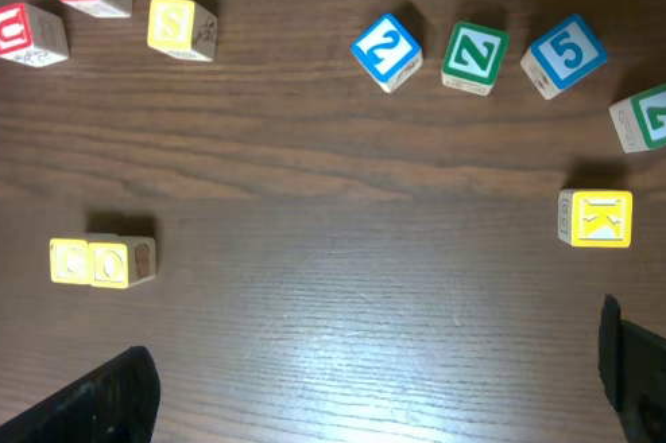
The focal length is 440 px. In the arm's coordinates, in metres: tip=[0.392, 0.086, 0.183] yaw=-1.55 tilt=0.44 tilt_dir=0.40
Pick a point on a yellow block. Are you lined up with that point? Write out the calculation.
Yellow block: at (173, 11)
Going straight down, the gripper lands at: (416, 258)
Offset right in the picture ≈ -0.147 m
Offset up in the picture ≈ 0.152 m
Picture right, in the arm's axes = (cos(yaw), sin(yaw)) = (cos(-1.55), sin(-1.55)) = (0.021, -1.000)
Picture up, in the arm's axes = (-sin(yaw), cos(yaw)) = (1.000, 0.021)
Move = offset right * picture right + offset up * picture up = -0.147 * (0.021, -1.000) + 0.152 * (1.000, 0.021) = (0.149, 0.150) m
Target = tip + move = (0.392, 0.086) + (0.149, 0.150) = (0.541, 0.236) m
Length of the move = sqrt(0.149^2 + 0.150^2) = 0.211 m
Lined up (within 0.02 m)? 0.211 >= 0.02, so no
